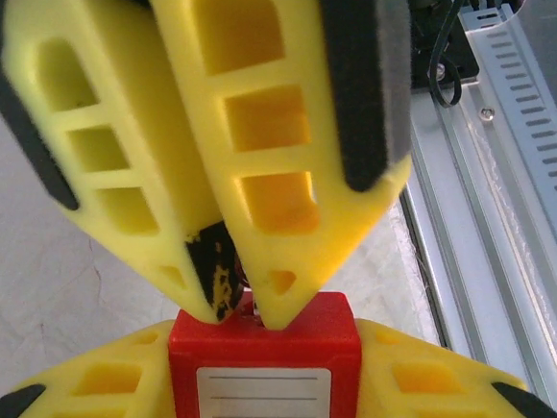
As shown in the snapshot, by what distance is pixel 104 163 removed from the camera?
0.200 feet

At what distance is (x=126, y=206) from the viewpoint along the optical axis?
0.214 ft

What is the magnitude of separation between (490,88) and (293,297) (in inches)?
12.61

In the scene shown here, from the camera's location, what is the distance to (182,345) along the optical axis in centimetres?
7.4

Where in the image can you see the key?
(242, 276)

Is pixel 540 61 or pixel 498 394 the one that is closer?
pixel 498 394

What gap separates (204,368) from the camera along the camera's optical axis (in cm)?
7.3

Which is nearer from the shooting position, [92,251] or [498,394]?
[498,394]

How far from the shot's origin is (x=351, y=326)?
7.7 cm

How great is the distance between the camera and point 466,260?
0.269 metres

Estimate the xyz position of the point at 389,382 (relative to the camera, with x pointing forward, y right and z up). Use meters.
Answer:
(0.065, 0.019, -0.030)

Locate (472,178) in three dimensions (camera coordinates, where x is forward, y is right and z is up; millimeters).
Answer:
(287, 145, 23)

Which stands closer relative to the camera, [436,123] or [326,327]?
[326,327]

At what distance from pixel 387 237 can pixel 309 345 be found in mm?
219

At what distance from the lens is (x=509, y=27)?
32.8cm

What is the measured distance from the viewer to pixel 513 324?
0.838ft

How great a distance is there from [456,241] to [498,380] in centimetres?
22.5

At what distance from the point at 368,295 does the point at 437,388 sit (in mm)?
201
